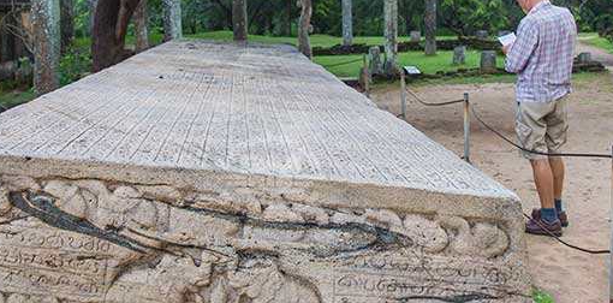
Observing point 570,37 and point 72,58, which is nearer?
point 570,37

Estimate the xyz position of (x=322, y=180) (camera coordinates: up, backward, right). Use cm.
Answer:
(-8, -222, 4)

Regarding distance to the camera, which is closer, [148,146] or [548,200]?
[148,146]

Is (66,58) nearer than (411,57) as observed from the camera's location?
Yes

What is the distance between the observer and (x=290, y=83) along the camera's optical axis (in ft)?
18.5

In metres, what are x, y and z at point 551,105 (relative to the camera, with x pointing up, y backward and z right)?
(0.27, -4.99, 1.45)

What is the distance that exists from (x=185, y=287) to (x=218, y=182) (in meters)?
0.30

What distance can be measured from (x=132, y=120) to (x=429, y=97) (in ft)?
30.5

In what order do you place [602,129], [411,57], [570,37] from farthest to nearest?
[411,57]
[602,129]
[570,37]

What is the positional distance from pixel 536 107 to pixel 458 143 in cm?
315

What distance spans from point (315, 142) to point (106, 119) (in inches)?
30.9

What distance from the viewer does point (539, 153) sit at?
16.1 ft

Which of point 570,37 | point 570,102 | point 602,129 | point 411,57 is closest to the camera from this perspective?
point 570,37

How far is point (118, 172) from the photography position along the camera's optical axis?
2.21 meters

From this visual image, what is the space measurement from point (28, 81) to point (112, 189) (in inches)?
455

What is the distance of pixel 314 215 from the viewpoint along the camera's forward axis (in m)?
2.22

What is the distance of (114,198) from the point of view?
2.21 meters

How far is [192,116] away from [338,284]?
1.42m

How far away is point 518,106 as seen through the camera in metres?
5.19

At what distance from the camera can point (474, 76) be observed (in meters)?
14.1

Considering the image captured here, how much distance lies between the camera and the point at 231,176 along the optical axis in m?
2.21

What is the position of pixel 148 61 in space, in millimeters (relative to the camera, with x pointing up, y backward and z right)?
(716, -6568, -1267)

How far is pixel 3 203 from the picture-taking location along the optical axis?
2.21 metres
